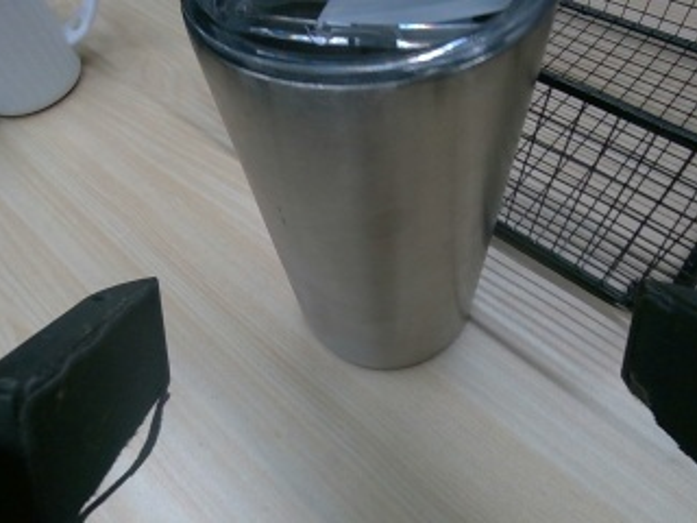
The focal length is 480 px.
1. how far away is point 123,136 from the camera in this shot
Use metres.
0.329 metres.
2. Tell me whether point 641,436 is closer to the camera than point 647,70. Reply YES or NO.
YES.
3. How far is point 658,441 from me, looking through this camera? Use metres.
0.197 metres.
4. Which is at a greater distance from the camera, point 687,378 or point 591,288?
Point 591,288.
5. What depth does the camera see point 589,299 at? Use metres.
0.233 metres.
